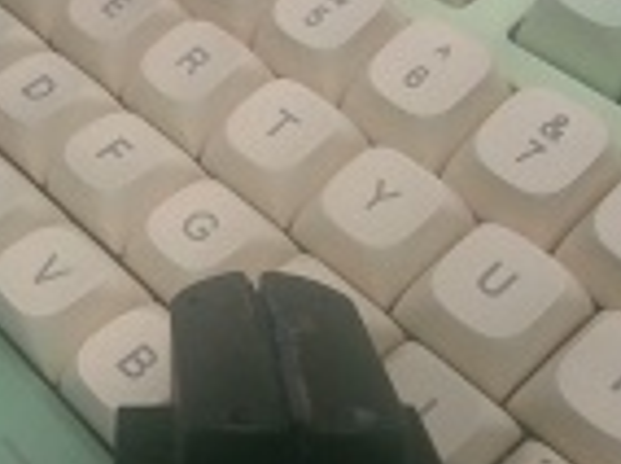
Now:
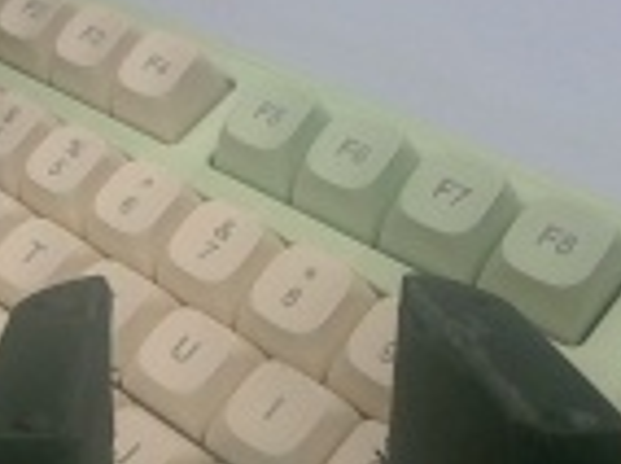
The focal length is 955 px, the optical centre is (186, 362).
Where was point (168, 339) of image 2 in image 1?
[473, 263]
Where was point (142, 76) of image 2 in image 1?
out of view
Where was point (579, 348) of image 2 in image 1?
out of view
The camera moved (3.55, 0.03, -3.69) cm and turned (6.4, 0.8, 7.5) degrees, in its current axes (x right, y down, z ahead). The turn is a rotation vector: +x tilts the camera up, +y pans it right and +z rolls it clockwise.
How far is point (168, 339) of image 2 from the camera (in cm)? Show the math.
Match in image 1: (473, 263)
Lens distortion: small
Without the rotation = (473, 263) rotated by (-6.4, -0.8, -7.5) degrees = (448, 335)
Shift in x = 448 - 168 = 280 px
Pixels from centre = 448 - 186 = 262 px
Depth = (focal length · move right - pixels from centre · move ahead) / shift = (955 · 3.55 - 262 · (-3.69)) / 280 = (3390.25 - (-966.78)) / 280 = 4357.03 / 280 = 15.6 cm
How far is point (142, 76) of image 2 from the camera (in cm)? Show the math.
Match in image 1: out of view, so can't triangulate
Estimated depth ≈ 18.7 cm
